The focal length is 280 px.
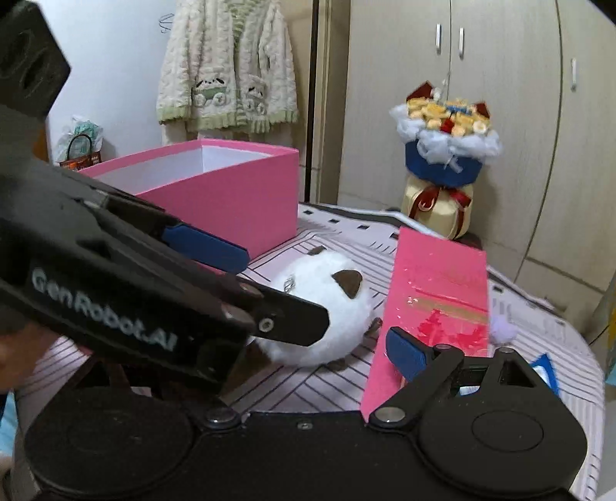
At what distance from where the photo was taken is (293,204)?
13.43 inches

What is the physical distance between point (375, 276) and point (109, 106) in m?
1.540

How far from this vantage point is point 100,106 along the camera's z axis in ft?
3.277

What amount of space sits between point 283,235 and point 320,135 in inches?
37.06

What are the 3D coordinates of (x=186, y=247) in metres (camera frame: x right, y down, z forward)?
(-0.069, -0.012, 0.158)

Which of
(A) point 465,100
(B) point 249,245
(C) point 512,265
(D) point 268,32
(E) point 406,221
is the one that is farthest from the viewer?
(D) point 268,32

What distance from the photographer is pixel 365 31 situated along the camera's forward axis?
69.9cm

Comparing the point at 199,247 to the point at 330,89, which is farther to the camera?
the point at 330,89

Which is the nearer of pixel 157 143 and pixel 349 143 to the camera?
pixel 349 143

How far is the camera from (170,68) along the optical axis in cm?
72.5

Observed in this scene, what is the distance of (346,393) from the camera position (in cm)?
18.1

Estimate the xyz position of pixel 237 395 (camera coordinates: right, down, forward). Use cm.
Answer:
(-4.5, 8.5, 17.4)

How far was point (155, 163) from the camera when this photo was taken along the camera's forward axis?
361mm

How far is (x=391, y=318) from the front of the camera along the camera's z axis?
200 millimetres

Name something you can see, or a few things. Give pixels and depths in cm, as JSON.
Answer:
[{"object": "pink box", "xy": [231, 200], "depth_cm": 25.7}, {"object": "plush", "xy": [348, 318], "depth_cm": 17.4}, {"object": "knitted cardigan", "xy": [227, 66], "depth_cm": 81.8}, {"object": "pink card", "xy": [435, 305], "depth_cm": 20.4}]

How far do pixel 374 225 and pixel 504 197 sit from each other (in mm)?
573

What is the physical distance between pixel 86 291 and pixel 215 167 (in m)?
0.412

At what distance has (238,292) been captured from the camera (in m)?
0.084
